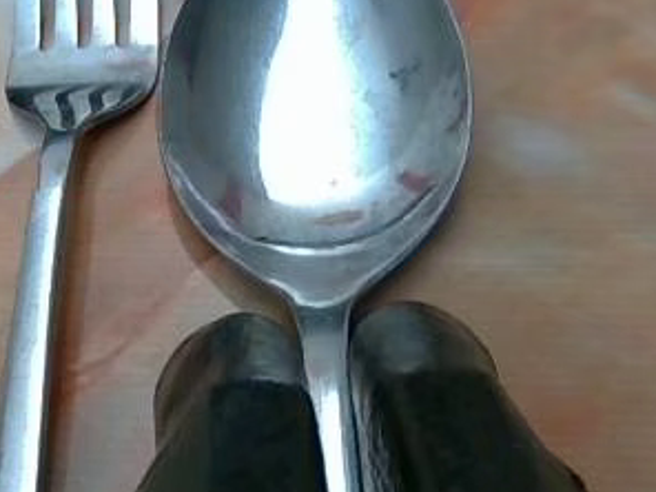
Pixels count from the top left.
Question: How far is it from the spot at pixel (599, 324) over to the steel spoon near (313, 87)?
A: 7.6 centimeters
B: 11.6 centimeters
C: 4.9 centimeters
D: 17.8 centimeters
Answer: C

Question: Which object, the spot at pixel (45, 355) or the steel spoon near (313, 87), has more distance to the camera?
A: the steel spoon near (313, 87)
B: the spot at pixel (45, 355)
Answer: A

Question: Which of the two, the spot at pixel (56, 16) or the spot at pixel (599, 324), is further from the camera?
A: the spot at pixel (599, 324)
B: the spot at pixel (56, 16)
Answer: B

